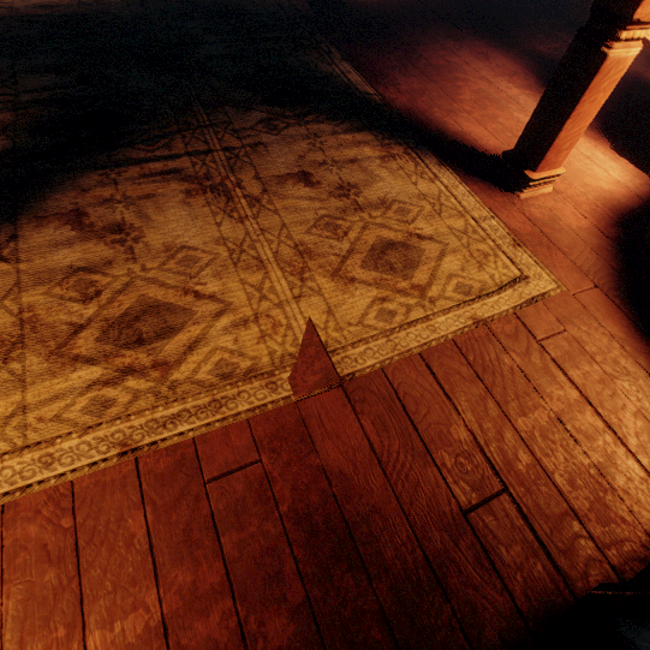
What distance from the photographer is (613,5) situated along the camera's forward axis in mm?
2107

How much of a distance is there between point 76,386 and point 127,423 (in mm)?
325

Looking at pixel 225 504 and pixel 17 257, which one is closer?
pixel 225 504

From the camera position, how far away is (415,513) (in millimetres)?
1723

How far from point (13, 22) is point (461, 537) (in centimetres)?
572

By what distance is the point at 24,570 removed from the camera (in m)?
1.49

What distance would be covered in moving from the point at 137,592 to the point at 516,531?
1.55 meters

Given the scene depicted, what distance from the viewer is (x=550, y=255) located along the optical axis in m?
2.73

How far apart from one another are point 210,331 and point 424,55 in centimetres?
440

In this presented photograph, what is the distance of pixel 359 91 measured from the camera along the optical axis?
12.0 ft

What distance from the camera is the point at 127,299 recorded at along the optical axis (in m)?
2.12

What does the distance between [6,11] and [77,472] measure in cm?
492

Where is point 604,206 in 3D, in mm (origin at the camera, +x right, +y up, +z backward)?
(2346, 1003, -3129)

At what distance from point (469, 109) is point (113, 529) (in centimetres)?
440

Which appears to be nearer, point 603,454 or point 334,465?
point 334,465

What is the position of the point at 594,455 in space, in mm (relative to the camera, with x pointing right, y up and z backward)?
(1354, -652, -1947)

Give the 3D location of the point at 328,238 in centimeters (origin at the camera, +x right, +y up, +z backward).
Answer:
(3, 58, -254)

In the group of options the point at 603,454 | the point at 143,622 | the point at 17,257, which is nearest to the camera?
the point at 143,622

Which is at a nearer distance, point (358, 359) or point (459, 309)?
point (358, 359)

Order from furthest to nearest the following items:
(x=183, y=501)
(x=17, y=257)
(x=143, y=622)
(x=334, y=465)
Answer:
(x=17, y=257) → (x=334, y=465) → (x=183, y=501) → (x=143, y=622)

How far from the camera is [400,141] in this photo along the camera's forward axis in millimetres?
3271

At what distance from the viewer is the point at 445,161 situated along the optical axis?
10.6ft

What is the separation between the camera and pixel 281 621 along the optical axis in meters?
1.48
